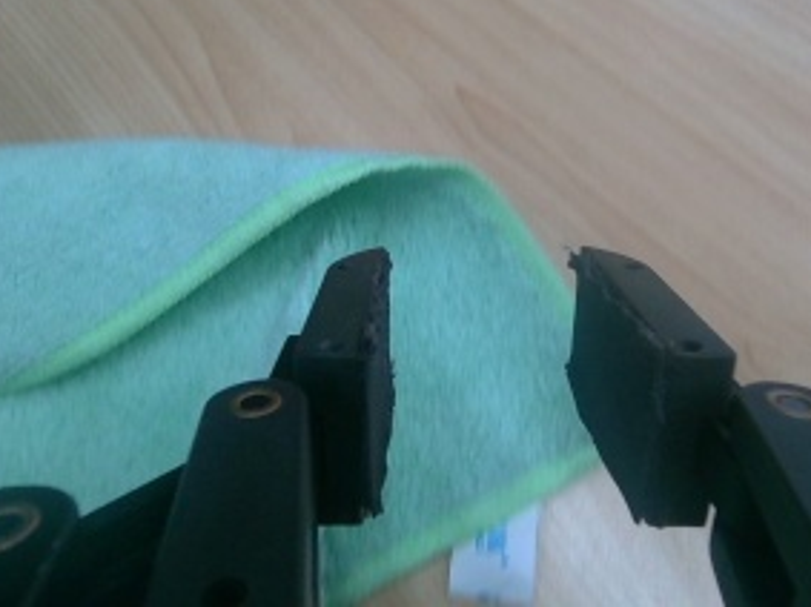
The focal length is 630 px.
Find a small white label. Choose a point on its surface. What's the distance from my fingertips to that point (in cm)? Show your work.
Where the fingertips would meet: pixel (478, 299), depth ≈ 11.2 cm
Small white label: pixel (497, 565), depth ≈ 15.1 cm
Ahead = object depth − fingertip depth = 15.1 − 11.2 = 3.9 cm
Right of the fingertips ≈ 0.8 cm
Down from the fingertips ≈ 6.7 cm
Distance = √(ahead² + right² + down²) = √(3.9² + 0.8² + 6.7²) = 7.8 cm
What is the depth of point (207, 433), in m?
0.064
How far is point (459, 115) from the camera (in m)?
0.216
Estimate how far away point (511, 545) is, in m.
0.153
